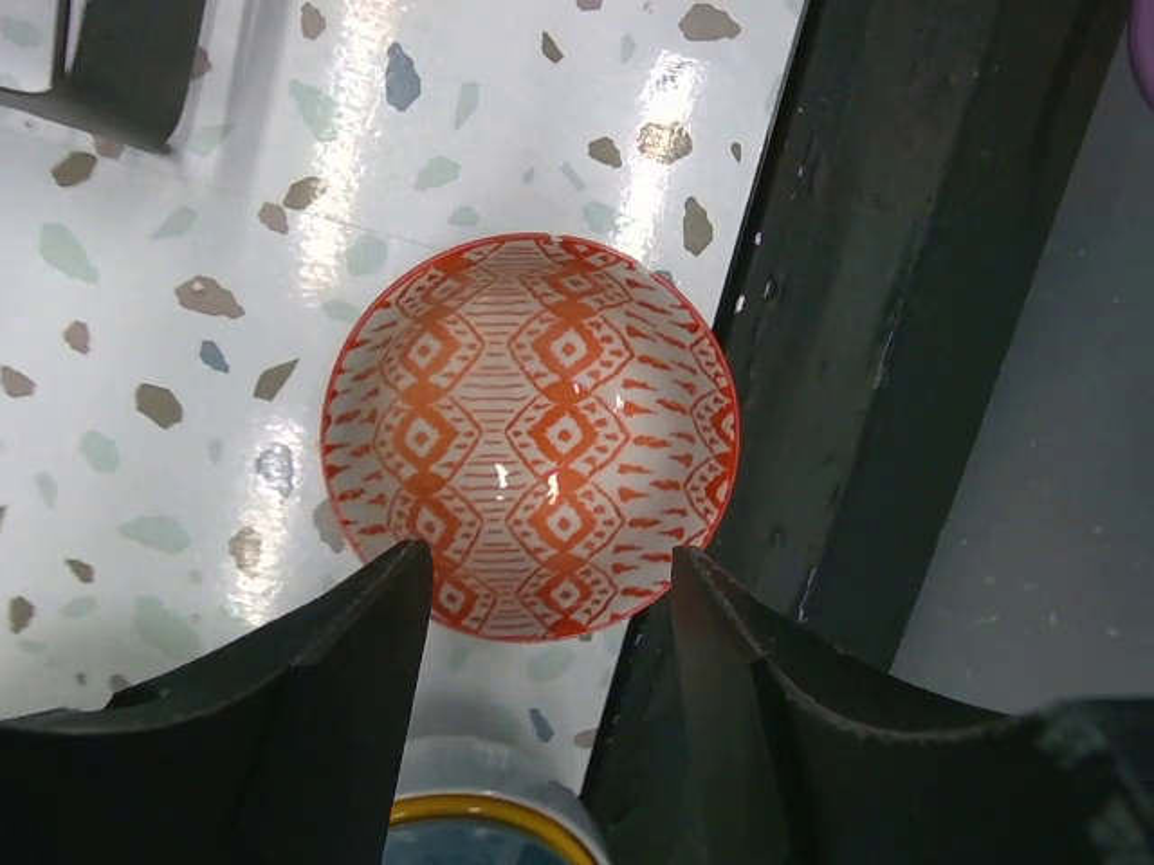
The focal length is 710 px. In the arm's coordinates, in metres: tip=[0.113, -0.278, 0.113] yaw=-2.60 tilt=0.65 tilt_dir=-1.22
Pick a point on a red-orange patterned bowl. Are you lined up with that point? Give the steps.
Red-orange patterned bowl: at (532, 433)
Spot straight below the gripper: (520, 452)
Error right in the picture ≈ 0.004 m
Error up in the picture ≈ 0.007 m
Picture right, in the arm's axes = (cos(yaw), sin(yaw)) = (cos(-2.60), sin(-2.60)) = (-0.857, -0.516)
Picture up, in the arm's axes = (-sin(yaw), cos(yaw)) = (0.516, -0.857)
Move = error right × picture right + error up × picture up = 0.004 × (-0.857, -0.516) + 0.007 × (0.516, -0.857) = (0.000, -0.008) m
Goal = tip + move = (0.113, -0.278) + (0.000, -0.008) = (0.113, -0.286) m
Length of the move = √(0.000² + (-0.008)²) = 0.008 m
Lined up (within 0.02 m)? 0.008 < 0.02, so yes
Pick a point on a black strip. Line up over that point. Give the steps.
Black strip: at (884, 271)
Spot straight below the gripper: (520, 452)
Error right in the picture ≈ 0.135 m
Error up in the picture ≈ 0.063 m
Picture right, in the arm's axes = (cos(yaw), sin(yaw)) = (cos(-2.60), sin(-2.60)) = (-0.857, -0.516)
Picture up, in the arm's axes = (-sin(yaw), cos(yaw)) = (0.516, -0.857)
Move = error right × picture right + error up × picture up = 0.135 × (-0.857, -0.516) + 0.063 × (0.516, -0.857) = (-0.083, -0.124) m
Goal = tip + move = (0.113, -0.278) + (-0.083, -0.124) = (0.030, -0.402) m
Length of the move = √((-0.083)² + (-0.124)²) = 0.149 m
Lined up before the move (within 0.02 m)? 0.149 ≥ 0.02, so no
